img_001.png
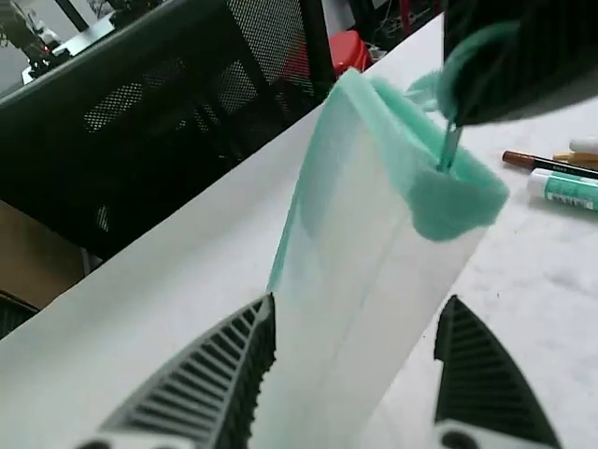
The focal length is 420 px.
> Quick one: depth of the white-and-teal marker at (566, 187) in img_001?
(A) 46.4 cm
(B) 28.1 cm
B
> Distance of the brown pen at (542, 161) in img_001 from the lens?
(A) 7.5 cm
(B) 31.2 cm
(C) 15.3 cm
B
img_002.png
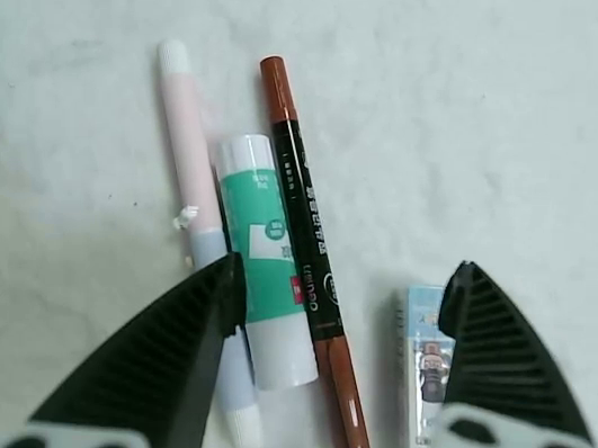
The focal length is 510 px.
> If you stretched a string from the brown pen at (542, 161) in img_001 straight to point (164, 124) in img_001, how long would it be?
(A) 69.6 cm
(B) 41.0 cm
B
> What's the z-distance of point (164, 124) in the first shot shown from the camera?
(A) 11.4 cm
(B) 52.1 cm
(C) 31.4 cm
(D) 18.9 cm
B
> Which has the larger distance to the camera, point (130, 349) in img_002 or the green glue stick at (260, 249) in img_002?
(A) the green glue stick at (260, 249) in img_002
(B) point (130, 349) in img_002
A
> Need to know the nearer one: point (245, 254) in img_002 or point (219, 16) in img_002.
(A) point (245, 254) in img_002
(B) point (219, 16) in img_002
A
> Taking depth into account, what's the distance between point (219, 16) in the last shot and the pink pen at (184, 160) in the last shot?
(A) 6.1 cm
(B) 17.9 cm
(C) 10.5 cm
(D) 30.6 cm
A
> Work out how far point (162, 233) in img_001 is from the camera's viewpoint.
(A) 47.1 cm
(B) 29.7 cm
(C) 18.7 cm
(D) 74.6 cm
A
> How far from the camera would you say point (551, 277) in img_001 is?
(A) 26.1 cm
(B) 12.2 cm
A
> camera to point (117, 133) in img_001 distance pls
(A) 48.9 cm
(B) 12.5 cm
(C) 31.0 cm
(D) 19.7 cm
A
